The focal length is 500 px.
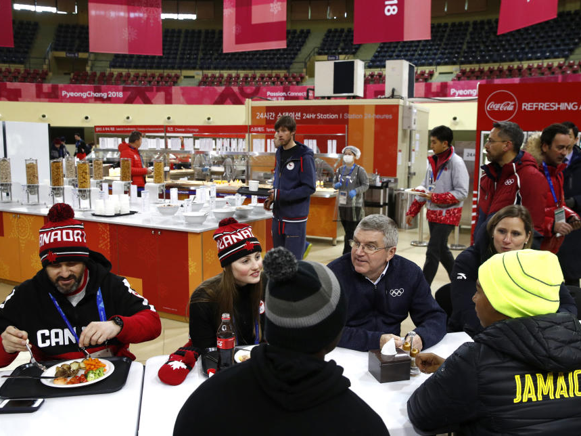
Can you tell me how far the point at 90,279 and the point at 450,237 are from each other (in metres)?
7.25

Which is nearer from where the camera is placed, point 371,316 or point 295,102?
point 371,316

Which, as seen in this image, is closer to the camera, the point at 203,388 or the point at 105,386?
the point at 203,388

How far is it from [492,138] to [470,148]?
6329 millimetres

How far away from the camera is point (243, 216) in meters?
4.98

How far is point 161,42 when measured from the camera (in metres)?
9.83

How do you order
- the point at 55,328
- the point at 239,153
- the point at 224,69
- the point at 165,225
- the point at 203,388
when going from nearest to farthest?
the point at 203,388 < the point at 55,328 < the point at 165,225 < the point at 239,153 < the point at 224,69

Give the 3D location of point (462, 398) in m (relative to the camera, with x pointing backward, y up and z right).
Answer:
(-1.45, -0.53, 0.50)

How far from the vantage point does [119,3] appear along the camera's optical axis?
935 centimetres

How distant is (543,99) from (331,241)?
11.9 feet

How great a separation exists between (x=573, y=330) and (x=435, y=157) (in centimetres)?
378

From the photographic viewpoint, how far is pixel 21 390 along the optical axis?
1704mm

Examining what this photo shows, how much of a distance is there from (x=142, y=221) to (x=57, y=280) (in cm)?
255

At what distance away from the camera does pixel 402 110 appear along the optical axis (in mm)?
8578

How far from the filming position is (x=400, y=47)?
2036 centimetres

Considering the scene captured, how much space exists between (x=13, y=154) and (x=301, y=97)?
1078cm

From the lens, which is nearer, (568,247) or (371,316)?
(371,316)

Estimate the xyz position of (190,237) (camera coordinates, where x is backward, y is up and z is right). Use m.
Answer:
(-4.31, -0.17, -0.86)

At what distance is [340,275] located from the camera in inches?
97.7

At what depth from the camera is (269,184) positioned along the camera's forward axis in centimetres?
830

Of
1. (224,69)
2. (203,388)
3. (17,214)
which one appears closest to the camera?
(203,388)

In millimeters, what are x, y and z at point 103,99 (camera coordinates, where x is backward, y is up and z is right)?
(-16016, 3810, -6012)

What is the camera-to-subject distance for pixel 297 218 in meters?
4.73
